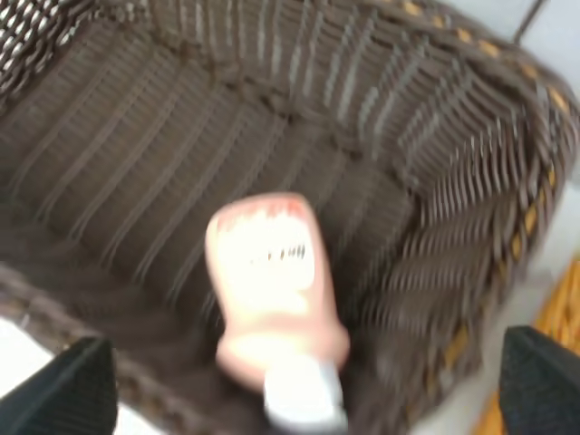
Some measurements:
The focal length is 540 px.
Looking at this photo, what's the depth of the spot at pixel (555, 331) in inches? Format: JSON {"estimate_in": 11.1}
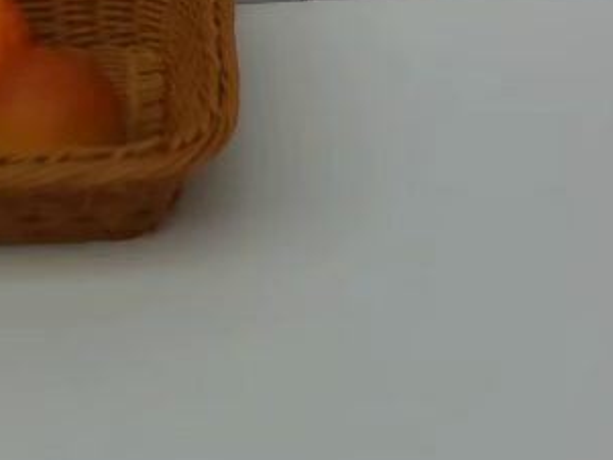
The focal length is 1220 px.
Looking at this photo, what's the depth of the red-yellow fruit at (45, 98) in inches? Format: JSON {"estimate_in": 20.4}
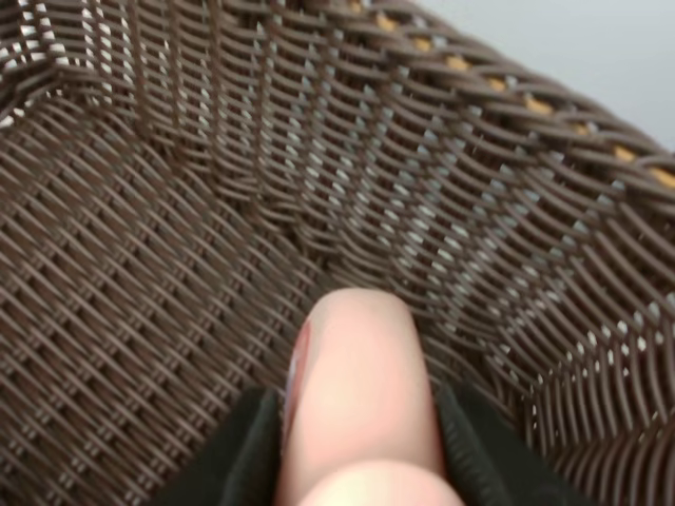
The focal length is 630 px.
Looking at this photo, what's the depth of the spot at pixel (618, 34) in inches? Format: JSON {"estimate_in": 13.7}
